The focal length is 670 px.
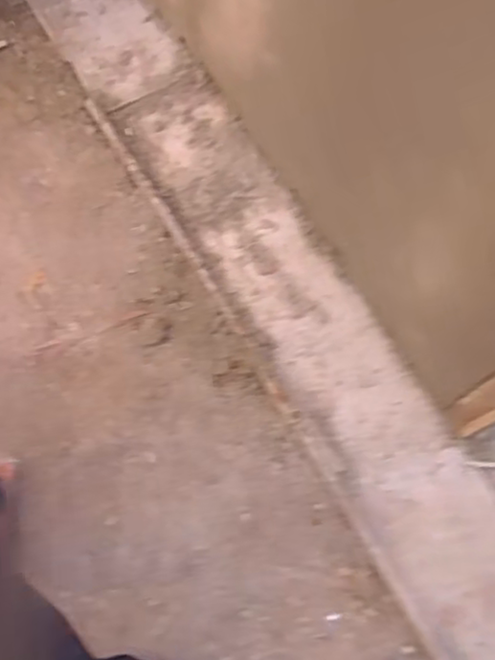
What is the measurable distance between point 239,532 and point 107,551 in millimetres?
280

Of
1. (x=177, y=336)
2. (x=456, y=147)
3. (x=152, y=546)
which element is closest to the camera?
(x=456, y=147)

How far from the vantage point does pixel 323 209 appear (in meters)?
1.611

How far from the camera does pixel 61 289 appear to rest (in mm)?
1585

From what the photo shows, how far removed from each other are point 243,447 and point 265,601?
12.32 inches

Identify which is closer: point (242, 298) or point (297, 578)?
point (297, 578)

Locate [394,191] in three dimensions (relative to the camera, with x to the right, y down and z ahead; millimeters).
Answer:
(302, -291, 1432)

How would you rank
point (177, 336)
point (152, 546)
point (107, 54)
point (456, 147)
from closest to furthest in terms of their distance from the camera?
point (456, 147) < point (152, 546) < point (177, 336) < point (107, 54)

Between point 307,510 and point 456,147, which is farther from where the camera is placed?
point 307,510

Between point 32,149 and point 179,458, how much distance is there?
2.938 feet

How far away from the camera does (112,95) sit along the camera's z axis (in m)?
1.769

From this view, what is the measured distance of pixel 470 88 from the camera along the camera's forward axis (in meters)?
1.177

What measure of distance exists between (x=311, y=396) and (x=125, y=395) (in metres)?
0.416

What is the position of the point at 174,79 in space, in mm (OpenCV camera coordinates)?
(-197, -669, 1765)

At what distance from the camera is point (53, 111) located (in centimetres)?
175.5

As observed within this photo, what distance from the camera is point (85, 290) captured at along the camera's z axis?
1589mm

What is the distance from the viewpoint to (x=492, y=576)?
1.445m

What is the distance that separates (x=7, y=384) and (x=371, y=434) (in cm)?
82.5

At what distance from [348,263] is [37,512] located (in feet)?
2.903

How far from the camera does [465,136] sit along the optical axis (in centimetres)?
122.6

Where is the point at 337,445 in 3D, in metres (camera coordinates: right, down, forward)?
(0.191, 0.251, 1.508)

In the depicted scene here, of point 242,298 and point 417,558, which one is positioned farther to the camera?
point 242,298

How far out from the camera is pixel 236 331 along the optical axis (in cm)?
155.5
